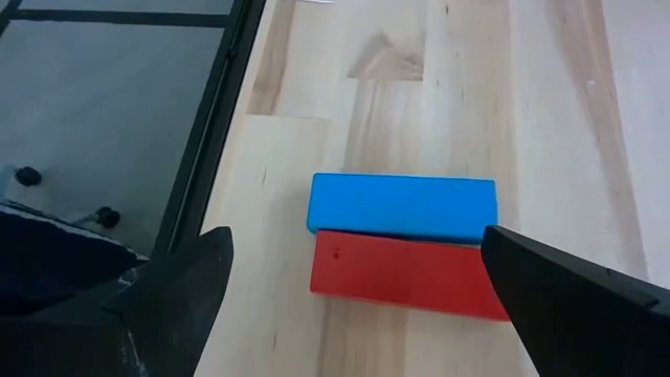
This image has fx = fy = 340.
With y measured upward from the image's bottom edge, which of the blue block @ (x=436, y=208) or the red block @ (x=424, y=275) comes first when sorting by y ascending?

The red block

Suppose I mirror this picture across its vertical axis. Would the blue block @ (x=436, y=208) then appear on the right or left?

Left

